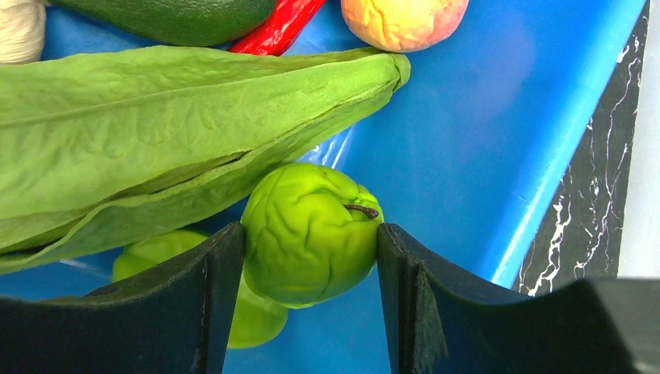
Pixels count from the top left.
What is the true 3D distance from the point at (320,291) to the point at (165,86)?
4.2 in.
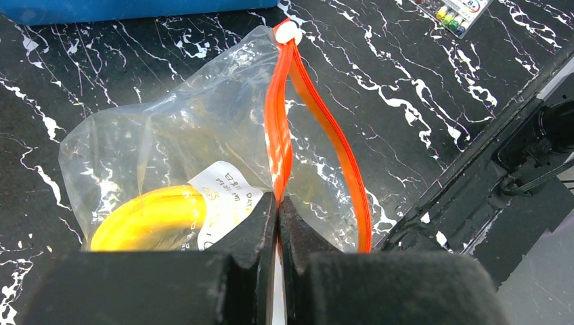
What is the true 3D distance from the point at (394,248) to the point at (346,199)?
3.1 in.
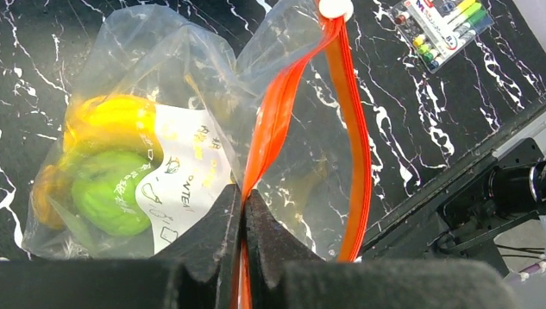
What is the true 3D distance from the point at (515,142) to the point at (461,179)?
4.7 in.
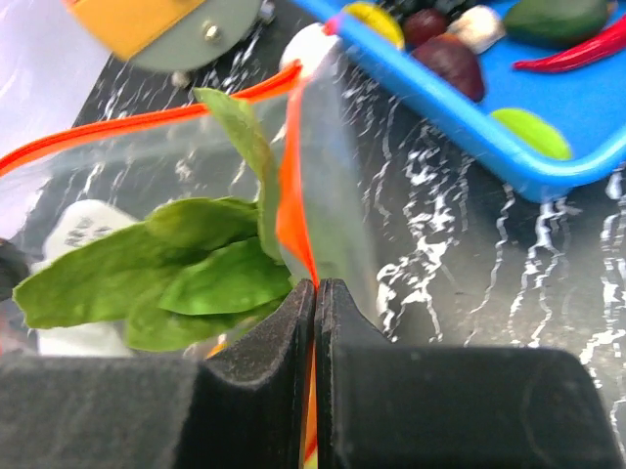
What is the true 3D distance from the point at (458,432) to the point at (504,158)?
12.0 in.
